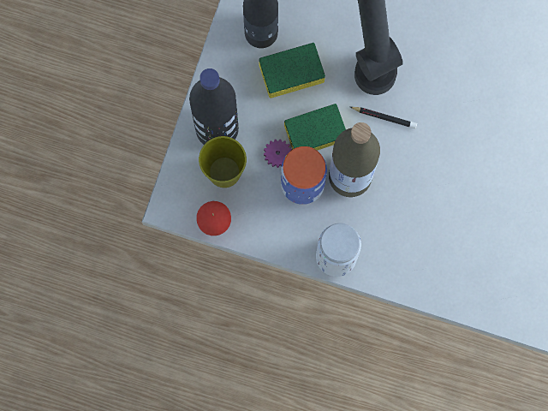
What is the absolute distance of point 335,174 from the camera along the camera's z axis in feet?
7.569

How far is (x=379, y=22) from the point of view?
222.9cm

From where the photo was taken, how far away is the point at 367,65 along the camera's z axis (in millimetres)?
2326

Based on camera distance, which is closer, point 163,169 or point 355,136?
point 355,136

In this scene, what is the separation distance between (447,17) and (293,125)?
0.348 m

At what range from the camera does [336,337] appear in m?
3.283

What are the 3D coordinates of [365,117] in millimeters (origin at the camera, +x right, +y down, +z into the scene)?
(161, -155, 2436)

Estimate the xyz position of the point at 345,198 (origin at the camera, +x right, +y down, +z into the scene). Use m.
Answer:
(0.124, -0.013, 2.406)

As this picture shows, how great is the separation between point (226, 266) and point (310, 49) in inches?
39.54

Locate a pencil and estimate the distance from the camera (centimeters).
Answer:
(385, 117), 242.6 centimeters

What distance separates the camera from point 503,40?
8.089 ft

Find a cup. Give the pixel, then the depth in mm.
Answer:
(223, 161), 2415 mm

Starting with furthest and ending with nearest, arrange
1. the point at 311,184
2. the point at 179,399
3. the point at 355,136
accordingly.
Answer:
the point at 179,399 > the point at 311,184 > the point at 355,136

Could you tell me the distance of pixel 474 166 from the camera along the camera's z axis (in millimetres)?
2418

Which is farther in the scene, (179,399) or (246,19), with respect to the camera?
(179,399)

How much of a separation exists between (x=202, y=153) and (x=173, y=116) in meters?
1.077

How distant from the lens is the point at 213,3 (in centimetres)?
345.5

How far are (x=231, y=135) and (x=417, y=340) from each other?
108.8cm

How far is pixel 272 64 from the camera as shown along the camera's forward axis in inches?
95.20
